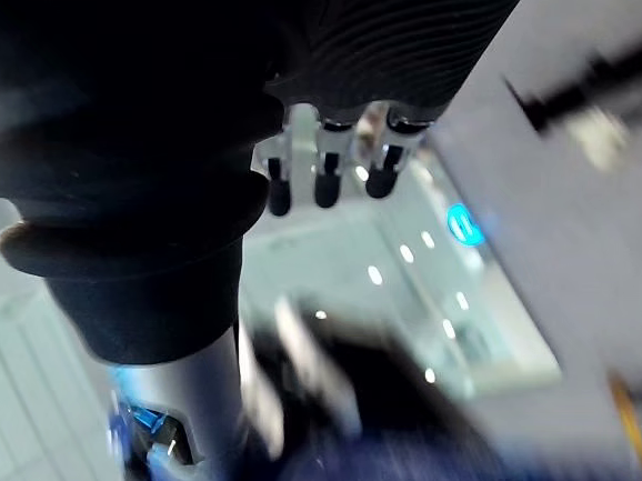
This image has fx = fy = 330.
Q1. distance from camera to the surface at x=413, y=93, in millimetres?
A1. 93 mm

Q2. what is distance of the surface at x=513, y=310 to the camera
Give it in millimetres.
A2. 611 mm

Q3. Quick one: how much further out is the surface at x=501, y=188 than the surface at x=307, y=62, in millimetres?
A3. 496 mm

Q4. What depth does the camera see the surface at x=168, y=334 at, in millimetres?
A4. 75 mm

